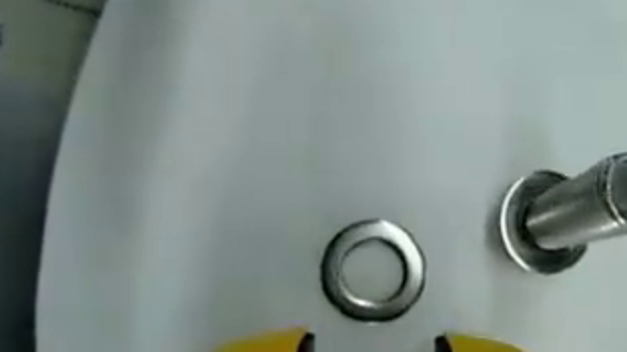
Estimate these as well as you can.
Prompt: How wide does the small washer seen at <387, 233> measure? In millimeters, please.
Response: 35

Prompt: how far away is the small washer seen at <387, 233> from the camera in this shot
In millimeters, please.
Response: 145

